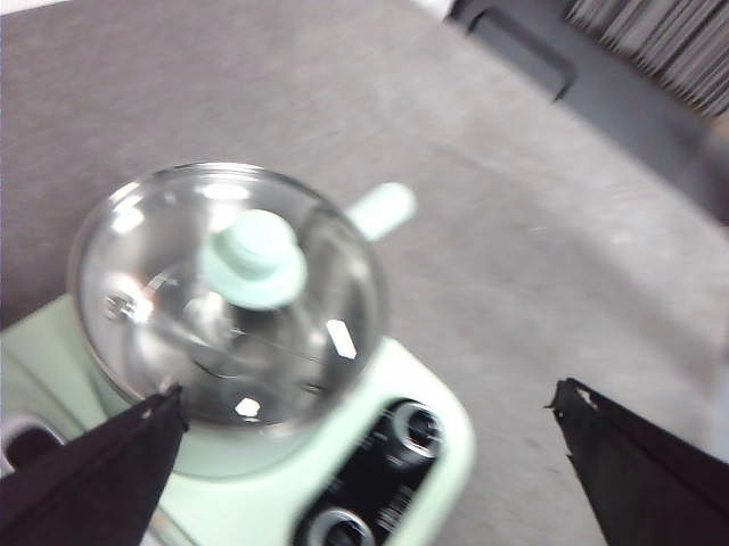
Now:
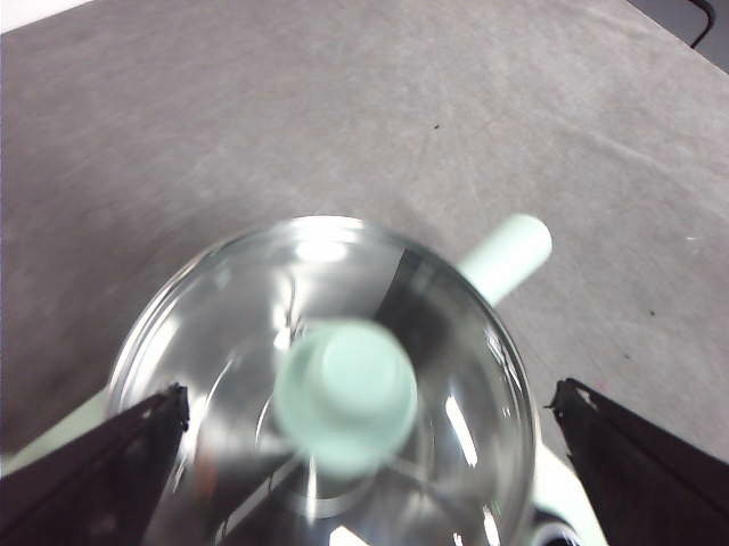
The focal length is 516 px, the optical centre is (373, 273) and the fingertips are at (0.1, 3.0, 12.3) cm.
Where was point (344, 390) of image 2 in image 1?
[251, 249]
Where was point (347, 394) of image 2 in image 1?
[253, 252]
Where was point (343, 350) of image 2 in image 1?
[251, 225]
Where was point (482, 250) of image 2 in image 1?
[361, 203]
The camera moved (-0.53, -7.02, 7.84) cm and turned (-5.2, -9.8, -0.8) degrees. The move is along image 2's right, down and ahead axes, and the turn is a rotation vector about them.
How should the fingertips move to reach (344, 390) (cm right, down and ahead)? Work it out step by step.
Match in image 1: (251, 249)
Lens distortion: small
Corrected for the turn = (251, 249) rotated by (5.2, 9.8, 0.8) degrees = (342, 202)
Disparity in y = 202 - 390 = -188 px
Pixels from centre = 202 - 273 = -71 px
Depth = (focal length * move down - pixels from centre * move ahead) / disparity = (516 * (-7.02) - (-71) * 7.84) / (-188) = (-3622.32 - (-556.64)) / (-188) = -3065.68 / (-188) = 16.3 cm
Right of the camera = (x - centre x) * depth / focal length = (344 - 373) * 16.3 / 516 = -0.9 cm
Down from the camera = (y - centre y) * depth / focal length = (390 - 273) * 16.3 / 516 = 3.7 cm
Offset = (right, down, depth) - fingertips = (-0.9, 3.7, 16.3) - (0.1, 3.0, 12.3) = (-1.0, 0.7, 4.0) cm
Is that point where the fingertips would close? no
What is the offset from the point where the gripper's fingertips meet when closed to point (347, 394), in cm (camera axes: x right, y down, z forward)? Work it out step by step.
Match in image 1: (253, 252)
Lens distortion: small
Corrected for the turn = (253, 252) rotated by (5.2, 9.8, 0.8) degrees = (343, 205)
Disparity in y = 205 - 394 = -189 px
Pixels from centre = 205 - 273 = -68 px
Depth = (focal length * move down - pixels from centre * move ahead) / disparity = (516 * (-7.02) - (-68) * 7.84) / (-189) = (-3622.32 - (-533.12)) / (-189) = -3089.2 / (-189) = 16.3 cm
Right of the camera = (x - centre x) * depth / focal length = (347 - 373) * 16.3 / 516 = -0.8 cm
Down from the camera = (y - centre y) * depth / focal length = (394 - 273) * 16.3 / 516 = 3.8 cm
Offset = (right, down, depth) - fingertips = (-0.8, 3.8, 16.3) - (0.1, 3.0, 12.3) = (-0.9, 0.8, 4.0) cm
Is that point where the fingertips would close? no
